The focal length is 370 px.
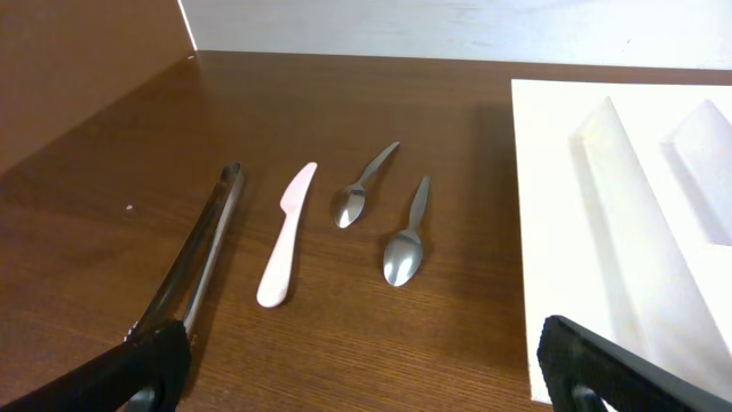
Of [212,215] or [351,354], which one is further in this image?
[212,215]

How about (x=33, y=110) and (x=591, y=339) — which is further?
(x=33, y=110)

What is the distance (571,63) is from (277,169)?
439 mm

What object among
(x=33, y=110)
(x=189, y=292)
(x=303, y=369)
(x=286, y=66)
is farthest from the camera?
(x=286, y=66)

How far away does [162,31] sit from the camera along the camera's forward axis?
614mm

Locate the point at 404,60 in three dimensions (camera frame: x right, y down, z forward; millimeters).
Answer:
(58, -231, 582)

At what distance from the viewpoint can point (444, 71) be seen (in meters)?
0.54

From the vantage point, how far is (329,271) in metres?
0.28

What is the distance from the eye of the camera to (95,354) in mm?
247

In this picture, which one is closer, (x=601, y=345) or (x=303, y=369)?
(x=601, y=345)

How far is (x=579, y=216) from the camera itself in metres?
0.31

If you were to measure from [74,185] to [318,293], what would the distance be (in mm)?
317

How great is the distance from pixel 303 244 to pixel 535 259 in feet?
0.58

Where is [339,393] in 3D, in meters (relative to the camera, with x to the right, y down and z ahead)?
(-0.017, 0.110, 0.218)

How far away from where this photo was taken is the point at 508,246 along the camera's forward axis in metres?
0.29

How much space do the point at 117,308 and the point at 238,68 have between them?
1.485 feet

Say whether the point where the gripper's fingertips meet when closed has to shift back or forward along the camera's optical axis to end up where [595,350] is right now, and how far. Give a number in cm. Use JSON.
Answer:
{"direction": "back", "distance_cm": 2.1}

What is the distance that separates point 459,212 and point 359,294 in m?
0.12

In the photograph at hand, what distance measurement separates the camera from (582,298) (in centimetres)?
25.1

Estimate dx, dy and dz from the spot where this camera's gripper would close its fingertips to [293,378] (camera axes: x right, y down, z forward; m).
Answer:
(-0.044, 0.071, 0.131)

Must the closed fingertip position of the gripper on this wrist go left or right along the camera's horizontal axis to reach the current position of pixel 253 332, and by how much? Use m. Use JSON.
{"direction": "left", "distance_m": 0.076}

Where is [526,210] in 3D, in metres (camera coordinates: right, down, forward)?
(0.105, 0.002, 0.244)

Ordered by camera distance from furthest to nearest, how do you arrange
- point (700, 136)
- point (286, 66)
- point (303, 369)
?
point (286, 66) > point (700, 136) > point (303, 369)

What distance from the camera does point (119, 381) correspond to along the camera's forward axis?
6.9 cm

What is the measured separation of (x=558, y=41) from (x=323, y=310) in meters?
0.49

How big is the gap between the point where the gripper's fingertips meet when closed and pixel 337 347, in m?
0.16

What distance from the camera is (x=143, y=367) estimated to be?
3.01 inches
